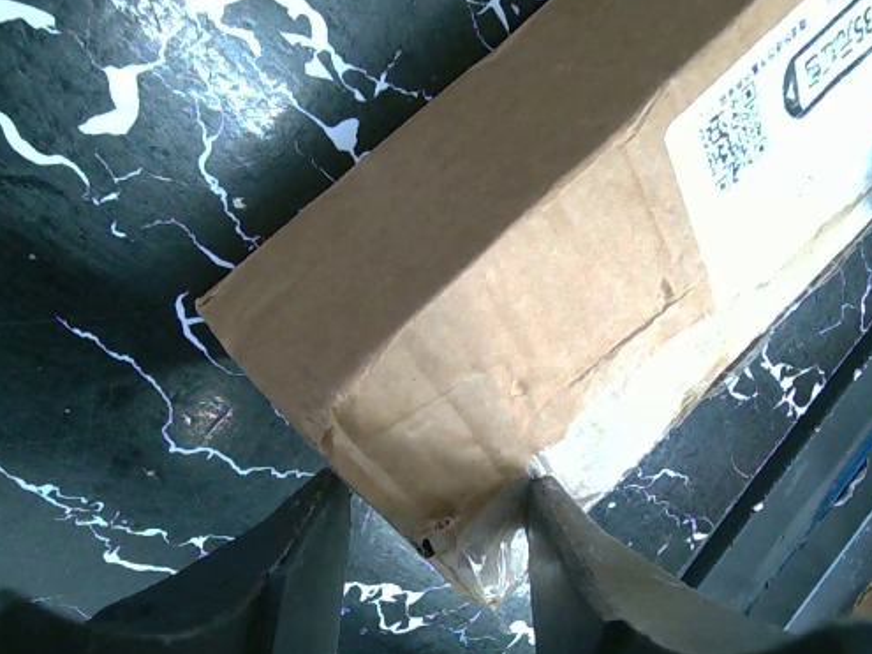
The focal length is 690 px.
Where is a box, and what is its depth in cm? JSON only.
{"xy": [517, 293], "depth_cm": 12.1}
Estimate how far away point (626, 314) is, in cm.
13.6
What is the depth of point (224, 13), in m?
0.142
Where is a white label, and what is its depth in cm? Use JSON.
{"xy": [805, 131], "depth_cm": 14.0}
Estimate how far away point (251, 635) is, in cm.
7.0
